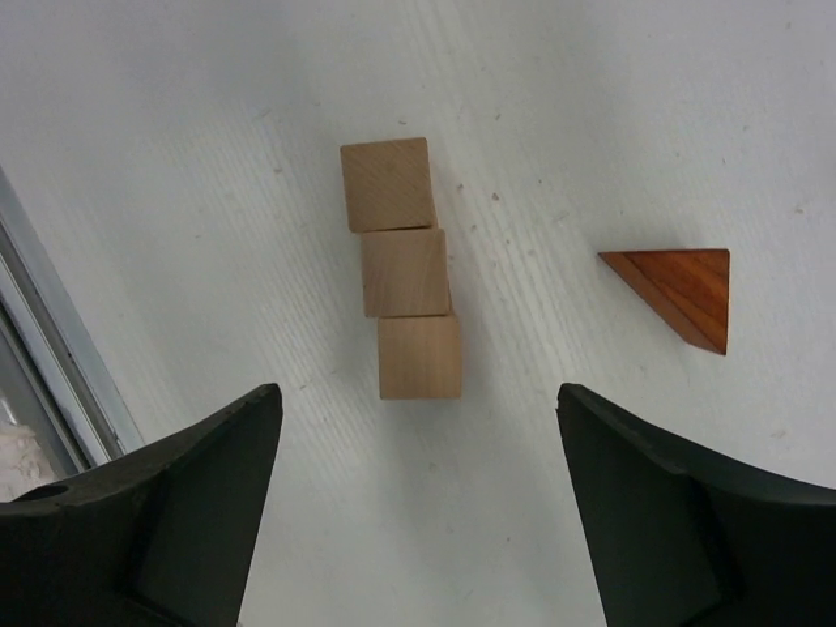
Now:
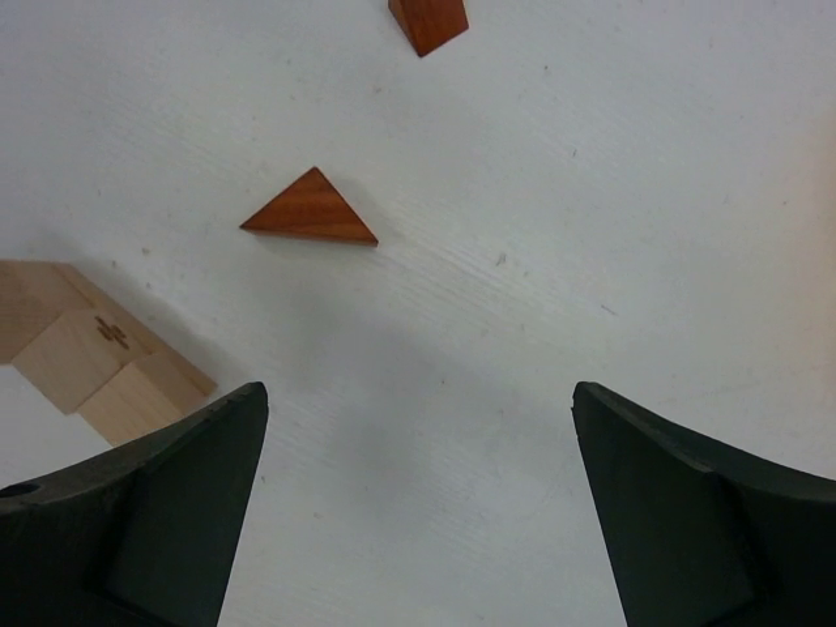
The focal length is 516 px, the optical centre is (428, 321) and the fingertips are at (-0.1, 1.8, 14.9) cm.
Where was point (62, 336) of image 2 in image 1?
[421, 247]
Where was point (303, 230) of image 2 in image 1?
[672, 297]
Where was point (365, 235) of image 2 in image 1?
[719, 343]
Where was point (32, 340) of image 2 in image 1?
[394, 229]
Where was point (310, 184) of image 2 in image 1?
[711, 262]
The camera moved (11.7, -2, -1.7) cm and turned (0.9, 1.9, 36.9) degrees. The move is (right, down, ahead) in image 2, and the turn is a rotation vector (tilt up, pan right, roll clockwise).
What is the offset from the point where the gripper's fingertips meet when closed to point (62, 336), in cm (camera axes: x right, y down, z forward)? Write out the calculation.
Match in image 1: (421, 247)
Lens distortion: small
Corrected for the turn = (421, 247) rotated by (-0.9, -1.9, -36.9) degrees = (365, 279)
Parallax in x = 365 - 62 = 303 px
Pixels from centre = 365 - 428 = -63 px
Depth = (focal length · move right - pixels from centre · move ahead) / parallax = (516 · 11.7 - (-63) · (-1.7)) / 303 = (6037.2 - 107.1) / 303 = 5930.1 / 303 = 19.6 cm
Right of the camera ≈ -14.1 cm
Down from the camera ≈ 0.6 cm
From the fingertips = (right, down, depth) - fingertips = (-14.1, 0.6, 19.6) - (-0.1, 1.8, 14.9) = (-14.0, -1.2, 4.7) cm
Between the fingers? no
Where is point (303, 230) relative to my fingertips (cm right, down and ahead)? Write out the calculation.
Match in image 1: (672, 297)
Lens distortion: small
Corrected for the turn = (672, 297) rotated by (-0.9, -1.9, -36.9) degrees = (592, 171)
Parallax in x = 592 - 303 = 289 px
Pixels from centre = 592 - 428 = 164 px
Depth = (focal length · move right - pixels from centre · move ahead) / parallax = (516 · 11.7 - 164 · (-1.7)) / 289 = (6037.2 - (-278.8)) / 289 = 6316 / 289 = 21.9 cm
Right of the camera = (x - centre x) · depth / focal length = (303 - 428) · 21.9 / 516 = -5.3 cm
Down from the camera = (y - centre y) · depth / focal length = (230 - 321) · 21.9 / 516 = -3.9 cm
From the fingertips = (right, down, depth) - fingertips = (-5.3, -3.9, 21.9) - (-0.1, 1.8, 14.9) = (-5.2, -5.7, 7.0) cm
Between the fingers? no
